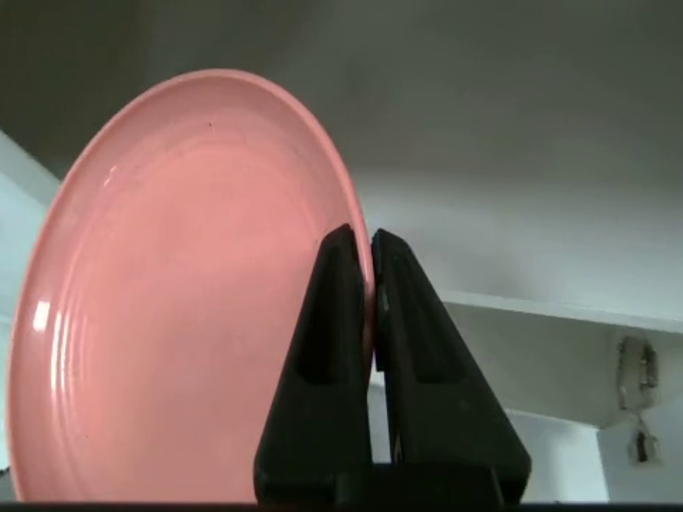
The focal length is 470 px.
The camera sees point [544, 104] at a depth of 301 mm.
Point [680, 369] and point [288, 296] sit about 302 mm from each other.
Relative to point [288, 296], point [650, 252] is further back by 104 mm.
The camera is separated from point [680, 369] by 311 mm.
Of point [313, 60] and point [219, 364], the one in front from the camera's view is point [219, 364].
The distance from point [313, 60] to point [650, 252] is 266 mm.
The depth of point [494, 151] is 293 mm.
